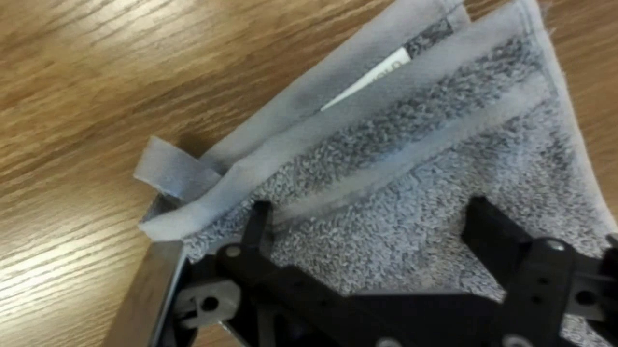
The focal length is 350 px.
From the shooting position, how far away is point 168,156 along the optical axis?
148 millimetres

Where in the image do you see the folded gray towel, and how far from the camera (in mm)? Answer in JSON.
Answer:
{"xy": [381, 217], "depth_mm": 160}

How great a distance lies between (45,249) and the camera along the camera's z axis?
0.572 feet

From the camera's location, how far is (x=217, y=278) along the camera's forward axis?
110 millimetres

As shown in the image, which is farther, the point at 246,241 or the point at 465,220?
the point at 465,220

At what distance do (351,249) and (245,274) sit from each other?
2.92 inches

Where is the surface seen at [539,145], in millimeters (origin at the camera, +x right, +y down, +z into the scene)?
(97, -13, 150)

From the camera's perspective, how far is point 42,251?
17.5 centimetres

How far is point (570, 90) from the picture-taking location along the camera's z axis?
0.500 ft

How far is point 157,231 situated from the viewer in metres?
0.153

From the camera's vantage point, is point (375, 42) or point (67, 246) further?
point (67, 246)

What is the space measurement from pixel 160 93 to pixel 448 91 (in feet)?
0.390

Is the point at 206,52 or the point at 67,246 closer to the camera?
the point at 206,52

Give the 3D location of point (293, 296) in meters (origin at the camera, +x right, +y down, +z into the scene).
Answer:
(-0.004, 0.029, 0.085)

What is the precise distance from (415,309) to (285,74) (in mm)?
102

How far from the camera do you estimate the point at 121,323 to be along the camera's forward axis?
0.272 ft

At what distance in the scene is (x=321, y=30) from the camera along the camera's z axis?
14.2 cm

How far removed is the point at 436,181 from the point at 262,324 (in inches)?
3.87
